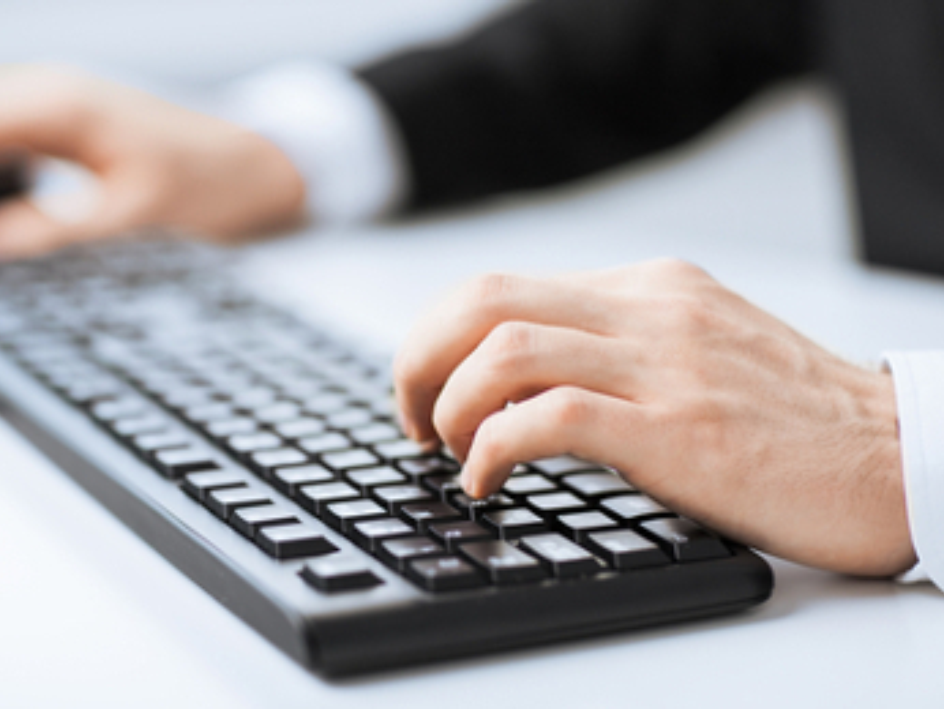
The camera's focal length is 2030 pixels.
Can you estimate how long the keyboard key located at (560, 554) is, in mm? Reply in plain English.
It's 19 mm long.
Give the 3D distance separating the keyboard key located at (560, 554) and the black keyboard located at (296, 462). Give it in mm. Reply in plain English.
Approximately 93 mm.
